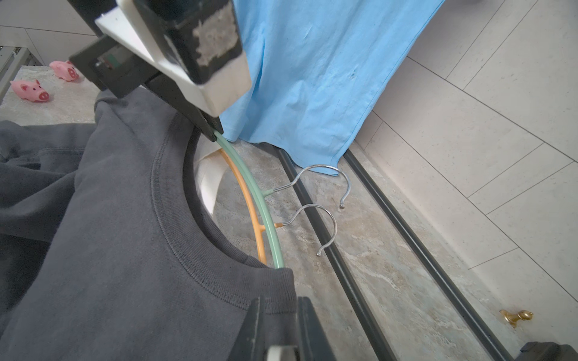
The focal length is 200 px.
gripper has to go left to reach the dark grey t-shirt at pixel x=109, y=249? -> yes
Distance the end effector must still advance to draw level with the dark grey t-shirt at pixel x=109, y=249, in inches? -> 1.6 in
